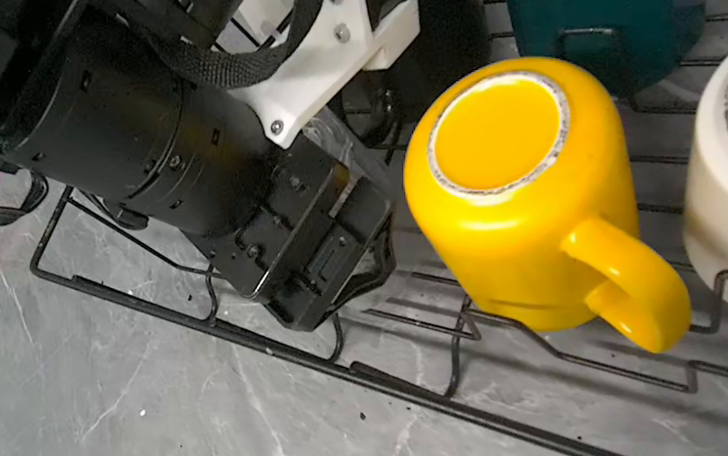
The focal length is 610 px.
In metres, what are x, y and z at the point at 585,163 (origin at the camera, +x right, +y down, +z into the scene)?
(0.073, -0.019, 0.235)

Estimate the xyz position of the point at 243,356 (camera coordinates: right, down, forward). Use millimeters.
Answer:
(-82, 83, 406)

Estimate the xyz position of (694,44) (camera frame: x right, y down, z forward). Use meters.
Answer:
(0.154, -0.080, 0.350)

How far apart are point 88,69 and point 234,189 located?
3.05 inches

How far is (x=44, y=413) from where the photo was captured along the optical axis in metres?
0.46

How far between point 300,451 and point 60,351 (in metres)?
0.26

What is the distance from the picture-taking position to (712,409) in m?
0.30

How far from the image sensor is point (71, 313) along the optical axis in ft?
1.64

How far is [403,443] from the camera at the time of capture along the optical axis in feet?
1.11

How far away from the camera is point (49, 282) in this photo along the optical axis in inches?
21.00

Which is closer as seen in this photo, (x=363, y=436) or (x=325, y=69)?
(x=325, y=69)

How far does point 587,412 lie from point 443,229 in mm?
127

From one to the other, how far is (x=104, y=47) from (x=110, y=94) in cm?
1.3

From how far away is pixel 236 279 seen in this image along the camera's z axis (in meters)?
0.26

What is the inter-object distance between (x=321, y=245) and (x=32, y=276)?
420 mm

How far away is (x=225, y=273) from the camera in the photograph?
259mm

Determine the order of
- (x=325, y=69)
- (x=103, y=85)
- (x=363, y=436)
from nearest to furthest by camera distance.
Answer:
(x=103, y=85) < (x=325, y=69) < (x=363, y=436)

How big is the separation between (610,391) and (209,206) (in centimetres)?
20.8

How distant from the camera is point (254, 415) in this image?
0.38 m

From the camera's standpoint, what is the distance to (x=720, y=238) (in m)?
0.26

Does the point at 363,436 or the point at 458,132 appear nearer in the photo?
the point at 458,132

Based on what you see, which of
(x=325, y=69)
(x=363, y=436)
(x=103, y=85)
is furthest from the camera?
(x=363, y=436)
